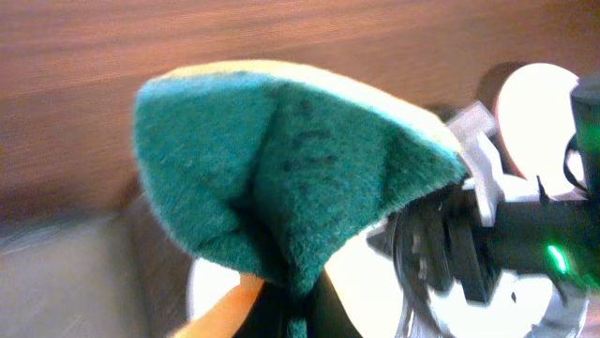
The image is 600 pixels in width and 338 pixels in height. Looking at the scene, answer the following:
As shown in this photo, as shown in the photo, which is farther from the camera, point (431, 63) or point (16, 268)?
point (431, 63)

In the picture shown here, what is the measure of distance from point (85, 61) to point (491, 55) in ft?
1.587

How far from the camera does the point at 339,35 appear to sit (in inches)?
14.12

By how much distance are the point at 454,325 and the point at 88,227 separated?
34.2 centimetres

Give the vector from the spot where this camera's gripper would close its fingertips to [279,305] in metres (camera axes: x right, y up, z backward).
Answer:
(-0.004, 0.003, 0.027)

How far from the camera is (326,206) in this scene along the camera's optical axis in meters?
0.074

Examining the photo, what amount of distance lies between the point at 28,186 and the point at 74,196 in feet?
0.115

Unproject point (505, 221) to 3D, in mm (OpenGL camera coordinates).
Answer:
(135, -34, -199)

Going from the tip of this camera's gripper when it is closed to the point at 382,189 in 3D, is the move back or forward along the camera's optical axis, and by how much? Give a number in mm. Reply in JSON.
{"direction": "back", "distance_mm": 22}

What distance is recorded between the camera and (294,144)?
0.237ft

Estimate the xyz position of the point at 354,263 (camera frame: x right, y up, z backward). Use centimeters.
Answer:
(5.1, -8.9, -29.0)

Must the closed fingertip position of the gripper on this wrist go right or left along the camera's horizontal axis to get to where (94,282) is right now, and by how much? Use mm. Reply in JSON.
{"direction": "left", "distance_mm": 161}

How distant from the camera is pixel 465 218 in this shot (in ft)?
0.687

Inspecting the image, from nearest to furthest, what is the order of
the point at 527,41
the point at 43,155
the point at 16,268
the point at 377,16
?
the point at 16,268 → the point at 43,155 → the point at 377,16 → the point at 527,41

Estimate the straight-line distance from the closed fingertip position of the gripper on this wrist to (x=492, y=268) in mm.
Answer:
175

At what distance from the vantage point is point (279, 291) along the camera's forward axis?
0.245 feet

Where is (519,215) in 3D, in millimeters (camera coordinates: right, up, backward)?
(142, -30, -195)

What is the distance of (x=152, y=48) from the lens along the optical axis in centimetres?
29.9

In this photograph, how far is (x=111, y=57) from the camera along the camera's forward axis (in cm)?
28.7

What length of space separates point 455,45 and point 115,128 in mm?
413

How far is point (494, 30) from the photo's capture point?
0.427 metres

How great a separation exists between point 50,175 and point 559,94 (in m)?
0.604

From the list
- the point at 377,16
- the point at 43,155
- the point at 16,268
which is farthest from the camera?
the point at 377,16

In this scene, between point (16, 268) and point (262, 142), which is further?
point (16, 268)

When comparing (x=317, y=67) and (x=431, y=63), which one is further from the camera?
(x=431, y=63)

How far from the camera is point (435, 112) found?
36.5 centimetres

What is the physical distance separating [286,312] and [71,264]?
0.247 metres
